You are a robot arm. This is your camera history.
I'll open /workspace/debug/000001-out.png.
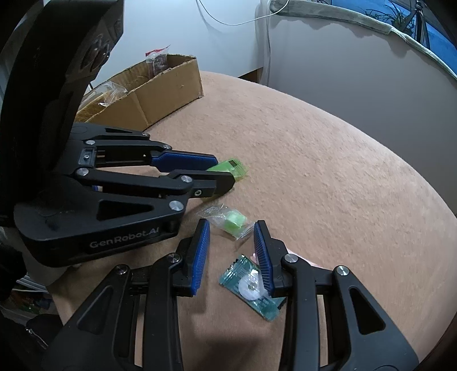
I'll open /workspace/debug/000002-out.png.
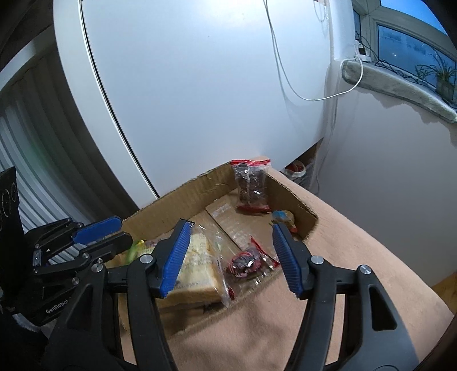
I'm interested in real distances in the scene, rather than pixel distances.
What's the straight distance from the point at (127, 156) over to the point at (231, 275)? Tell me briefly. Roughly 8.5 in.
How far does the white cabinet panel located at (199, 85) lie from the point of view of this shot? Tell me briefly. Around 9.6 in.
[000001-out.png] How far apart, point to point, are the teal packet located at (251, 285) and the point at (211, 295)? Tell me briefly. Estimated: 1.1 in.
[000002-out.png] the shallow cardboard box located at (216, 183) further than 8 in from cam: yes
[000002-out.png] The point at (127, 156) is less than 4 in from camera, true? no
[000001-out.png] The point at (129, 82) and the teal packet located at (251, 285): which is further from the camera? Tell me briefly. My answer is the point at (129, 82).
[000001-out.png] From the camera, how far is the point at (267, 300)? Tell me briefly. Depth: 3.6 in.
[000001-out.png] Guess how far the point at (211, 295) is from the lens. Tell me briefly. 3.9 in, roughly.
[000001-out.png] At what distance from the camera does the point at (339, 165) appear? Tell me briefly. I'd say 5.9 in.
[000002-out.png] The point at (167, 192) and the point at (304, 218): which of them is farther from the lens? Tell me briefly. The farther one is the point at (167, 192).
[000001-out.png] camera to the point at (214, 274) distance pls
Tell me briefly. Looks like 4.3 in.
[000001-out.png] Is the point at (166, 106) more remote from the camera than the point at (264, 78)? no
